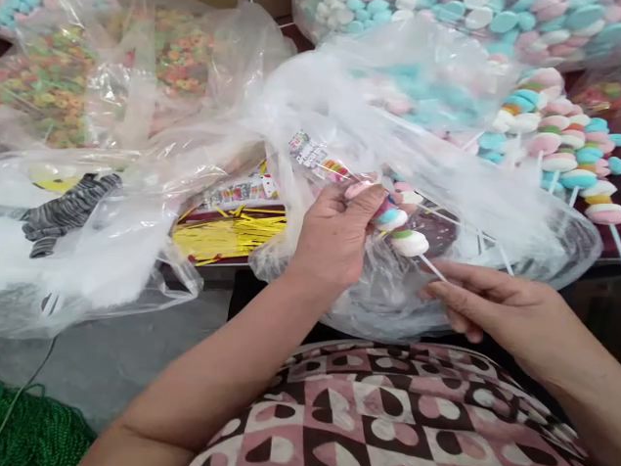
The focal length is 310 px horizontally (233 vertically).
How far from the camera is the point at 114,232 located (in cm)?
31.6

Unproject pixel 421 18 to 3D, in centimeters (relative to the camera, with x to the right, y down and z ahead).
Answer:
(13.1, -33.0, 32.6)

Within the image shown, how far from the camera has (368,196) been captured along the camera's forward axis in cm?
26.3

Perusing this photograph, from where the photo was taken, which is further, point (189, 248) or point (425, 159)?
point (189, 248)

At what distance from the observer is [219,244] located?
355mm

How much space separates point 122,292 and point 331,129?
32.2cm

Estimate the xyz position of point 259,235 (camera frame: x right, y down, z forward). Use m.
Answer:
(-0.063, 0.002, 0.368)

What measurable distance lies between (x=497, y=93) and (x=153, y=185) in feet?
1.191

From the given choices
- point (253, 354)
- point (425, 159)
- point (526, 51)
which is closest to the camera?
point (253, 354)

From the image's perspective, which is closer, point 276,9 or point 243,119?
point 243,119

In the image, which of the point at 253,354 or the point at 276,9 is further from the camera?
the point at 276,9

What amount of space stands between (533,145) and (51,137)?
0.662m

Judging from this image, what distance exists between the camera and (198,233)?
36.3 centimetres

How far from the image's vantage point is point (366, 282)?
32.7 cm

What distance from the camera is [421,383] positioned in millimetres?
285

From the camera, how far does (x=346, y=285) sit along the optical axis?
0.265 m

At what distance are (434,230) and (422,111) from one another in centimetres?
17.7

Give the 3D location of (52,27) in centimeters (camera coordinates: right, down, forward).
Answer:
(-47.0, -49.1, 43.7)

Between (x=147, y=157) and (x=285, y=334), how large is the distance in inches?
10.86

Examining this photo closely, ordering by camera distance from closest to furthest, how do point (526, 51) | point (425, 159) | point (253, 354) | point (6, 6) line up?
1. point (253, 354)
2. point (425, 159)
3. point (526, 51)
4. point (6, 6)

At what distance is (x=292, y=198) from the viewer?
1.091ft

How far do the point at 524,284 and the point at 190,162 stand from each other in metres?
0.342

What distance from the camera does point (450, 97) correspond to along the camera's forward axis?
32.8cm
